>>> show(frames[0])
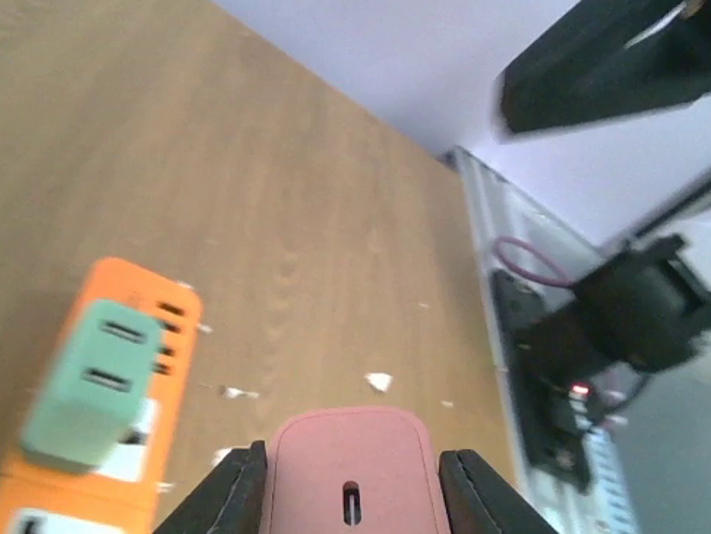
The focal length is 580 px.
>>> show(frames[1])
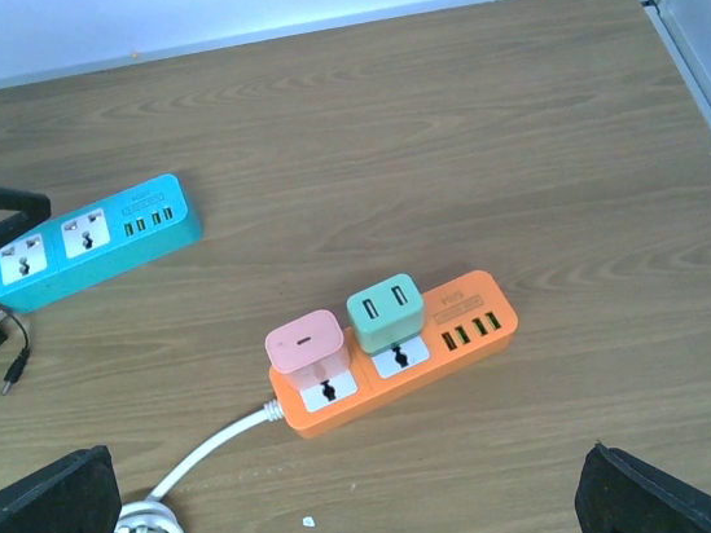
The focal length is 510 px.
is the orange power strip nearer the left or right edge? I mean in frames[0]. left
